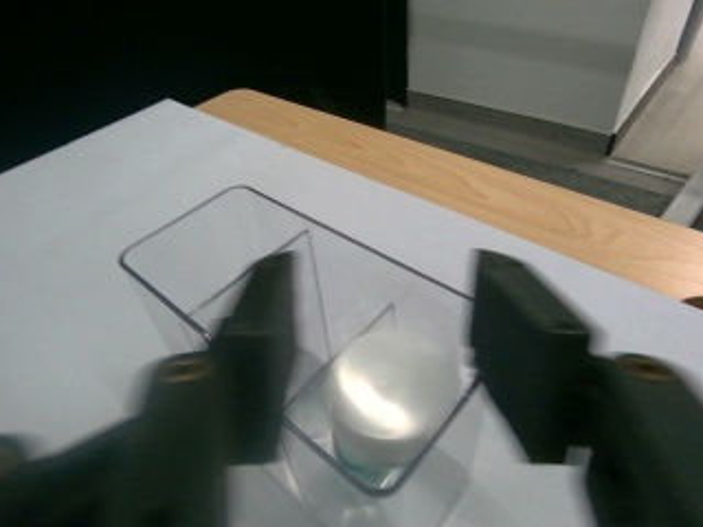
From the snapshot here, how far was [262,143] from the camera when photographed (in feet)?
1.502

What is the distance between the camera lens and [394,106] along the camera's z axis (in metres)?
2.047

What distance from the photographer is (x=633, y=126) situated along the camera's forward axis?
1.659 meters

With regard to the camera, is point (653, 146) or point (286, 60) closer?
point (286, 60)

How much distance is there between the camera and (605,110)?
1546mm

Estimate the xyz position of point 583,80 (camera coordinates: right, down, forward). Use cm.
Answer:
(74.6, -59.1, 154.4)

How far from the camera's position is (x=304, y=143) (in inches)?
19.52

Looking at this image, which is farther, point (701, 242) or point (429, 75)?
point (429, 75)

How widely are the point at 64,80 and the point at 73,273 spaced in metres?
0.623

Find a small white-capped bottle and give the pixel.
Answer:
(389, 402)

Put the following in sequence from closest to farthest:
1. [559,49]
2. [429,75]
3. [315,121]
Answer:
1. [315,121]
2. [559,49]
3. [429,75]

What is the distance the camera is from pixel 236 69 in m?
1.102

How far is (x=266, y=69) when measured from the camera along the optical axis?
1.181m

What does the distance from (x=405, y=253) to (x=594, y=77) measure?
1.519 metres

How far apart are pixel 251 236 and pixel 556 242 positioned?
0.753 feet

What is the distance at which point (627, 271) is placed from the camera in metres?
0.316

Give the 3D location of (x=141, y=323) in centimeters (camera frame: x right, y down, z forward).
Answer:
(-13.0, 3.7, 29.1)

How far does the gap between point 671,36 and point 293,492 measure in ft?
6.690
